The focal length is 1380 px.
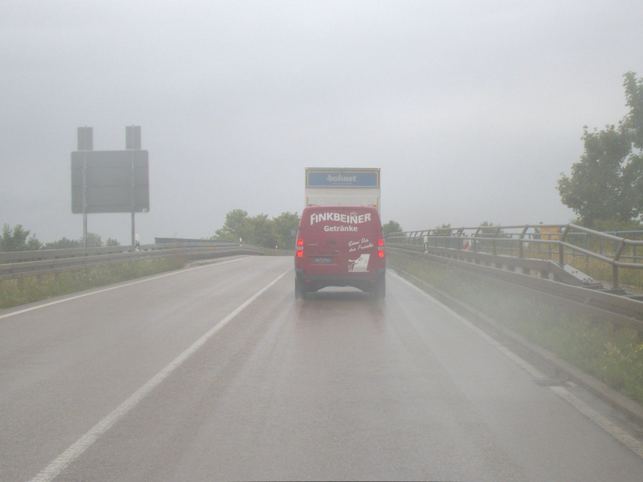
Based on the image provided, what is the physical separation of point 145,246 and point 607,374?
33.7 m

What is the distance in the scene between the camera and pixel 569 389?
41.5ft

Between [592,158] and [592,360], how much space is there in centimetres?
4632

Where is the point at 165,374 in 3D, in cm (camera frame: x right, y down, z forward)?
(-155, 132, 1367)

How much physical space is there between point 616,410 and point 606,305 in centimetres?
495

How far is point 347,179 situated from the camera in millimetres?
45949

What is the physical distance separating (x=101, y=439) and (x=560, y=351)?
23.9ft

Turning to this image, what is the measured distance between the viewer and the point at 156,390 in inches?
486

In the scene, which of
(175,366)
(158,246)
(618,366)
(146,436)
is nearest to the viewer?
(146,436)

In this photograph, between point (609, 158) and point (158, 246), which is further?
point (609, 158)

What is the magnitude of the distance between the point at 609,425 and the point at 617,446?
1.12 metres

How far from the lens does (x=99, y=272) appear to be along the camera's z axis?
1366 inches

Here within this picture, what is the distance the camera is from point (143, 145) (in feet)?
175

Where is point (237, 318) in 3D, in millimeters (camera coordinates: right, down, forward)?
(-1308, 1195, 21469)

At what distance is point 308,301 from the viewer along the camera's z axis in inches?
1038

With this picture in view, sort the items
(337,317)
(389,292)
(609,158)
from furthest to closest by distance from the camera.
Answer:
(609,158)
(389,292)
(337,317)

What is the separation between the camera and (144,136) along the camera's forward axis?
53.3m

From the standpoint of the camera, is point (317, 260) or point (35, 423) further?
point (317, 260)

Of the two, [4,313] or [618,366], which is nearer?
[618,366]

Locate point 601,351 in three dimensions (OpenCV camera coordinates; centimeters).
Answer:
(281, 110, 1379)

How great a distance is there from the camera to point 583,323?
17.4 m

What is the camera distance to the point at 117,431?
9805mm

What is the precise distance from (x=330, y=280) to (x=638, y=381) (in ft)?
51.1
